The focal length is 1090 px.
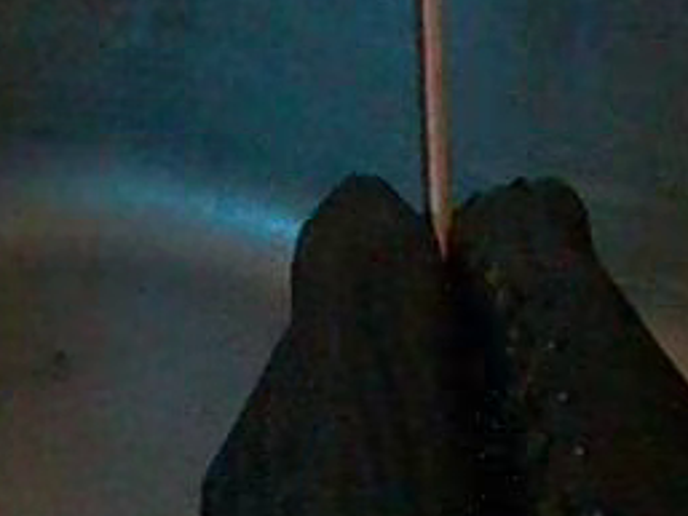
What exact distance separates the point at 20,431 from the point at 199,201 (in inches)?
4.04

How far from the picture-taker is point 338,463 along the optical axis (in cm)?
6.4

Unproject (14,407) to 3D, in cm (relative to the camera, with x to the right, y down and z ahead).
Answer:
(-10.3, 4.6, 34.1)

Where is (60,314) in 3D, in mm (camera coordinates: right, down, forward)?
(-96, 19, 369)

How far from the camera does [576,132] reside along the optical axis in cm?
34.7

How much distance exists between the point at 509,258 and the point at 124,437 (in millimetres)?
274

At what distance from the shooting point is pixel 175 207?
0.39 meters

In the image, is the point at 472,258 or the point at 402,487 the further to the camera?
the point at 472,258

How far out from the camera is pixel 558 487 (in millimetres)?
64

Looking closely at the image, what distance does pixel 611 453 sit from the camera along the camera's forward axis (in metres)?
0.06

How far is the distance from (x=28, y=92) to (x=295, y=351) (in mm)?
316

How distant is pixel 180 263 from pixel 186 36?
3.22 inches

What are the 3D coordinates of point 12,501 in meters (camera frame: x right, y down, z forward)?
(-0.096, 0.070, 0.319)

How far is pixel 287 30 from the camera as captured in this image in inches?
13.85

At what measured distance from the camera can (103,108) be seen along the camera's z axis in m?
0.38

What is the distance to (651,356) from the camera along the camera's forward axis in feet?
0.24

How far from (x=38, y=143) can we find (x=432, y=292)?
1.056 ft

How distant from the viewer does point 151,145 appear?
385 millimetres

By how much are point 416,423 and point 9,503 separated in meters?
0.28
